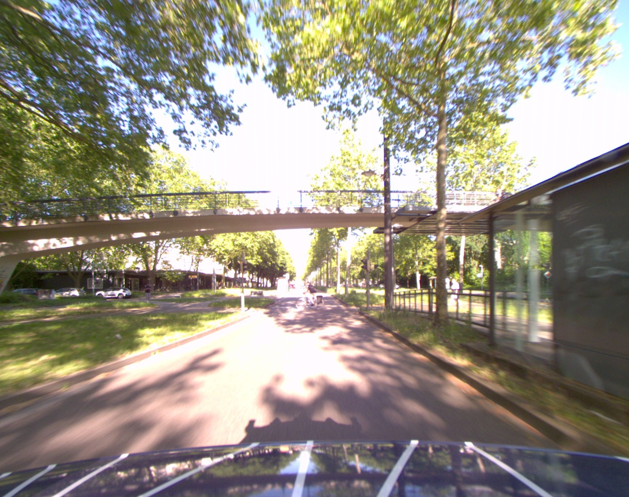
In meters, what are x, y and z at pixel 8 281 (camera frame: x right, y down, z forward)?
(-18.26, 2.00, 17.96)

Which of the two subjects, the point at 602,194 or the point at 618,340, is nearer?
the point at 618,340

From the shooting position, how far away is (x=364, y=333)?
982 centimetres

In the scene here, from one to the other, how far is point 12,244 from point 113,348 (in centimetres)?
1502

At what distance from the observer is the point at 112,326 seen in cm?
1075

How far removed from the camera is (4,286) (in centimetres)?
1787

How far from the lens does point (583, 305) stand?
3.34 m

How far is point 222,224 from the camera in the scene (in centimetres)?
1800

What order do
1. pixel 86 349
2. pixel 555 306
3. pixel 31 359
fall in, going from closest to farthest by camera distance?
pixel 555 306 < pixel 31 359 < pixel 86 349

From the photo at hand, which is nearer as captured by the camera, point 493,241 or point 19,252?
point 493,241

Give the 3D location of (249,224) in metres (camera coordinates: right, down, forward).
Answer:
(-3.84, -1.29, 18.14)

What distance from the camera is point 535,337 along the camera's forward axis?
16.7ft

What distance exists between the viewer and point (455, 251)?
67437mm

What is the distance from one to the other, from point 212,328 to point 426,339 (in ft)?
24.1

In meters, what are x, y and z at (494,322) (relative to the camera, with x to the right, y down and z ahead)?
(2.96, 1.24, 5.03)

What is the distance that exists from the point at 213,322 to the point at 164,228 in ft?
27.1

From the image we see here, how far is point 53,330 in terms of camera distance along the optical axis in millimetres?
9942

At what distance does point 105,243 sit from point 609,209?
20588 mm

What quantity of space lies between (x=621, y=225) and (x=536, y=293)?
2467 mm

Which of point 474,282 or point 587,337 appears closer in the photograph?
point 587,337

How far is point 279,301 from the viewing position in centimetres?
2870

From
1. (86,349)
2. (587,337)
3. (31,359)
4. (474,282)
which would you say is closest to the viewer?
(587,337)

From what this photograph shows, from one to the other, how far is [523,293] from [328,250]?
6490cm
